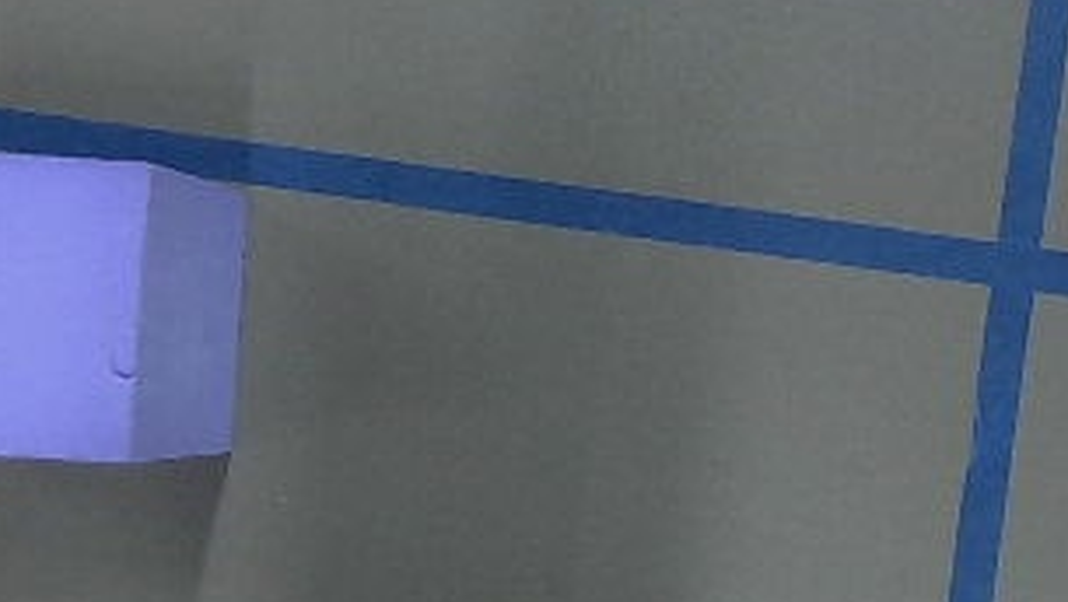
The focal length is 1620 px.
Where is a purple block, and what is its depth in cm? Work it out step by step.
Position in the image: (43, 306)
Edges: (30, 455), (51, 158)
Apparent size = √((51 - 30)² + (455 - 158)²) = 298 px
True size ≈ 5.9 cm
Depth = focal length × true size / apparent size = 1620 × 5.9 / 298 = 32.1 cm
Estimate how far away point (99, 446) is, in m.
0.320
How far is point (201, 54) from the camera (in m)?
0.384
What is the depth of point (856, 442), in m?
0.375
